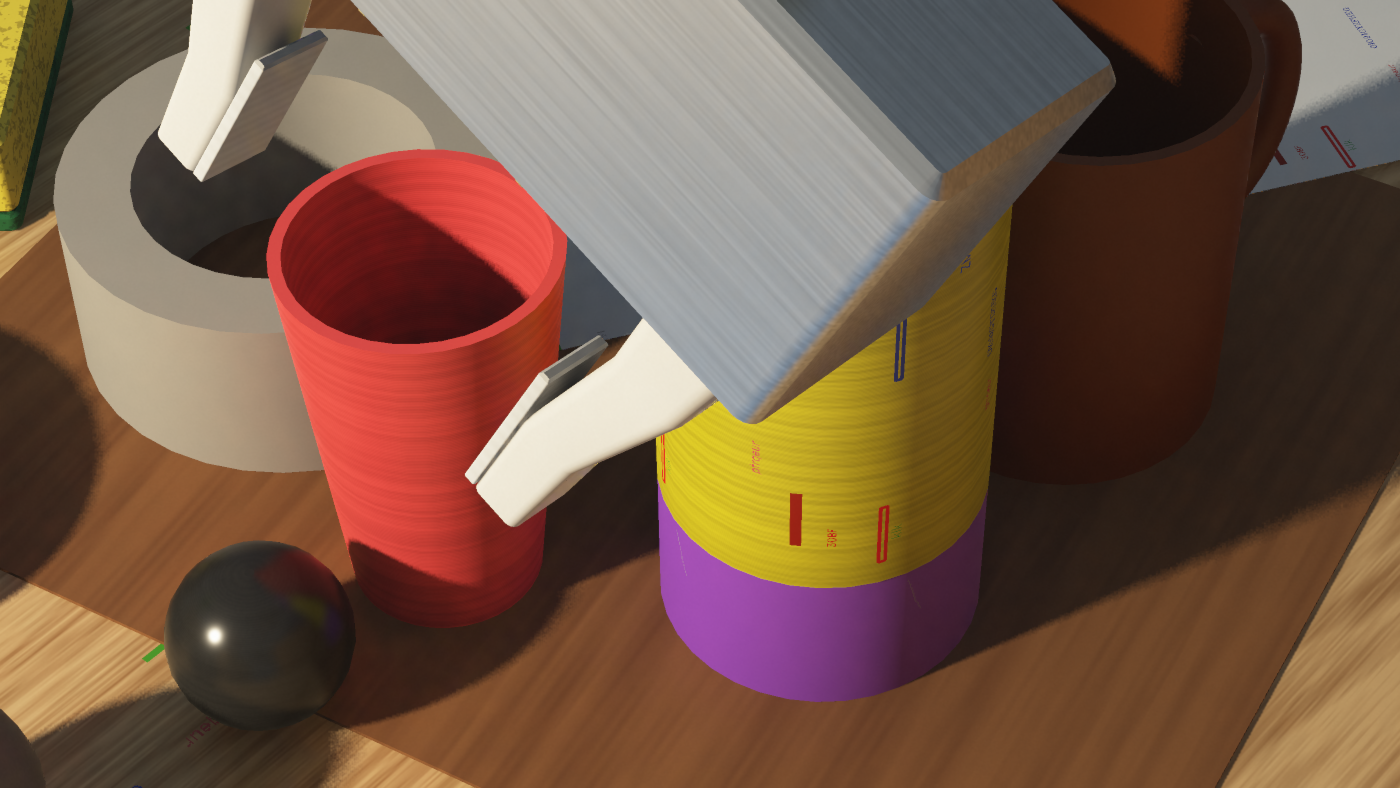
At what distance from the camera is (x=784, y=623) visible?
0.69 metres

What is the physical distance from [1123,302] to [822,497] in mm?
99

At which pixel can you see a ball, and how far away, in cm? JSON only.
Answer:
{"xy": [259, 635], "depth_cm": 67.6}

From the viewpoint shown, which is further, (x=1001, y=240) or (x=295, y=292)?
(x=295, y=292)

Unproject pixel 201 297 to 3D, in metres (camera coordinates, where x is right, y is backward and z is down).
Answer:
(-0.118, -0.735, -0.023)

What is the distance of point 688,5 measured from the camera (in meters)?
0.40

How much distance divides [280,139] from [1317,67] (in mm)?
289

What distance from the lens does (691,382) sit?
44.8cm

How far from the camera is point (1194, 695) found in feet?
2.33

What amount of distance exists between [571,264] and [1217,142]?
194 millimetres

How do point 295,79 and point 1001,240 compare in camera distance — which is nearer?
point 295,79

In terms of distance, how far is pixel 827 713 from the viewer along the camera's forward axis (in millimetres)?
707

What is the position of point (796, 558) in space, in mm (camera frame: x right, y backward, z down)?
(21, -675, 36)

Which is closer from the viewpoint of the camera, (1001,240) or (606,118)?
(606,118)

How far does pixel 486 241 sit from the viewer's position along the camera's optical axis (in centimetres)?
70.2

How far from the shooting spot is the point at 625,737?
27.67 inches

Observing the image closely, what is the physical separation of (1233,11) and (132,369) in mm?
277

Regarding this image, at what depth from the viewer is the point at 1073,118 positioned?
1.361 feet
